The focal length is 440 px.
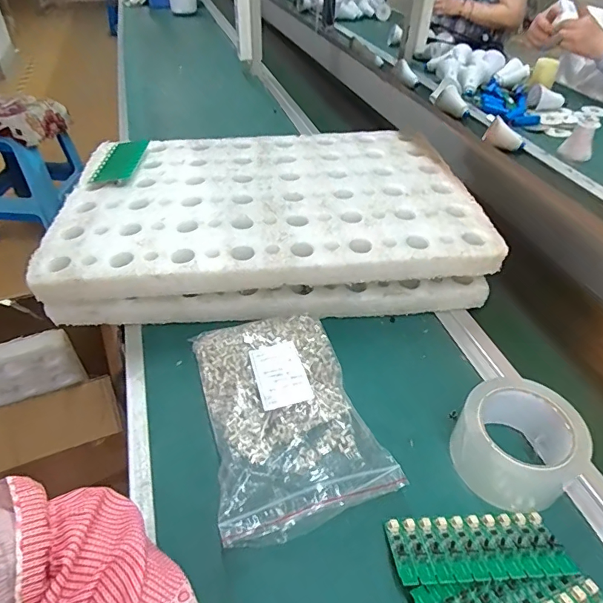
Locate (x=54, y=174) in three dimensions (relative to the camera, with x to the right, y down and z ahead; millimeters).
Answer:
(-1154, -595, 2065)

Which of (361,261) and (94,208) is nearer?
(361,261)

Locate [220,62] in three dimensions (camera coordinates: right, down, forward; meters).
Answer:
(-0.258, -0.757, 1.403)

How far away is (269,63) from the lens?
4.486 feet

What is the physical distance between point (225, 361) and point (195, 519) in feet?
0.53

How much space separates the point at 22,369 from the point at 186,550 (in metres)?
0.59

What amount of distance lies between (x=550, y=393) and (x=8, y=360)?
2.682 feet

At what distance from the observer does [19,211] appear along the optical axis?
1968mm

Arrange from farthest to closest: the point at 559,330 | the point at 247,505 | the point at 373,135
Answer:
the point at 559,330
the point at 373,135
the point at 247,505

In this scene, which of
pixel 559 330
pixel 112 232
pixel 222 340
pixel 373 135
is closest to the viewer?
pixel 222 340

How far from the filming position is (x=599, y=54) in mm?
1142

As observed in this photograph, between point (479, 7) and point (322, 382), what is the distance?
1.96 metres

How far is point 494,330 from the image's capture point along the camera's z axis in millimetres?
966

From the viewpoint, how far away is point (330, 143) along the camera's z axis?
0.74 meters

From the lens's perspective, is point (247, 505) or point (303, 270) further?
point (303, 270)

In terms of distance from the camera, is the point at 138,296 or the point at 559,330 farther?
the point at 559,330

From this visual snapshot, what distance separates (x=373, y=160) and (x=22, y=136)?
160.2 centimetres

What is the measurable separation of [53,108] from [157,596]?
2.06 meters

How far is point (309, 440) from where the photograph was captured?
44.0cm

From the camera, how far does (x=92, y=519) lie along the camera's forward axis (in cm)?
31.3

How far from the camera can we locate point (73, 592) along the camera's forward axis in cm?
28.1

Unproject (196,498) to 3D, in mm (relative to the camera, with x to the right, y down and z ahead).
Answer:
(-92, 172, 387)

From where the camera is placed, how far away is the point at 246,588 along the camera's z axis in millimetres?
351
